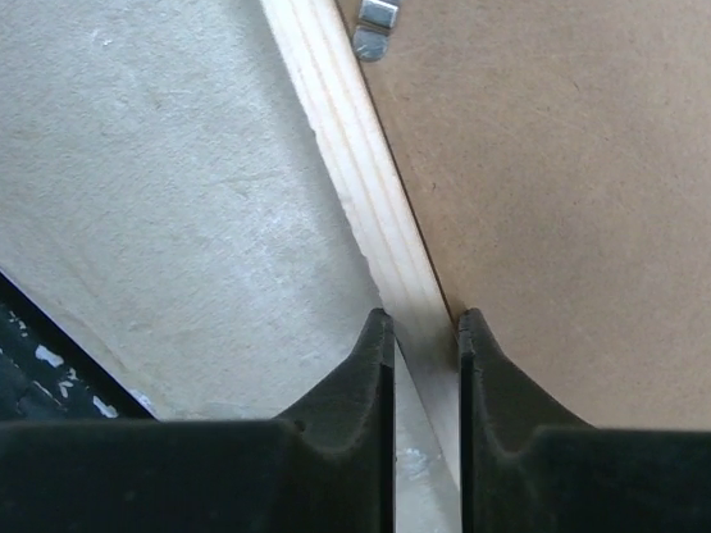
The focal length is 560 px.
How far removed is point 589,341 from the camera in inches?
5.96

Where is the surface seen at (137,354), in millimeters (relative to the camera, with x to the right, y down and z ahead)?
(-61, 25, 169)

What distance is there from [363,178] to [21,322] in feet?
0.34

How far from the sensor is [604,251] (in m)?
0.14

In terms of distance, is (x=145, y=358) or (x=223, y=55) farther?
(x=145, y=358)

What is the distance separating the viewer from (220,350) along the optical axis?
16.7cm

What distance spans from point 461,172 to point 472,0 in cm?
3.9

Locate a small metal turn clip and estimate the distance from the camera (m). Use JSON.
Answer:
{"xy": [377, 8], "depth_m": 0.124}

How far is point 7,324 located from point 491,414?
5.65 inches

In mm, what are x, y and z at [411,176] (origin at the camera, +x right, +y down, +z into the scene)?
(14, -22, 136)

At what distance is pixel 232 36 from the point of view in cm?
13.8

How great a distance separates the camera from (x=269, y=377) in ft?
0.56

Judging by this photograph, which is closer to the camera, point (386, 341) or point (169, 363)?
point (386, 341)

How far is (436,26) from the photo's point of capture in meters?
0.12

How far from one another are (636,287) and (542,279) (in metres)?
0.03

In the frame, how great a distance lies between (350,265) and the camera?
15.6 centimetres

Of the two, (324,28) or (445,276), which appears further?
(445,276)

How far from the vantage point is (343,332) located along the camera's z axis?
0.16 meters
